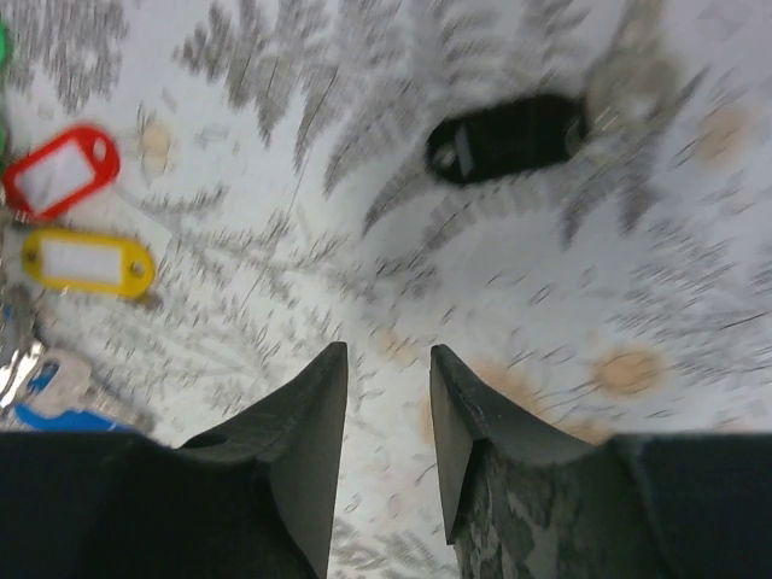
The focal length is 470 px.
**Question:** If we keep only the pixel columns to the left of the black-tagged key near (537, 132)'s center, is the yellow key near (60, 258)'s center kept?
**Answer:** yes

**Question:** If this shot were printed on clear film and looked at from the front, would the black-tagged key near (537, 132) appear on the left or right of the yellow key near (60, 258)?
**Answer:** right

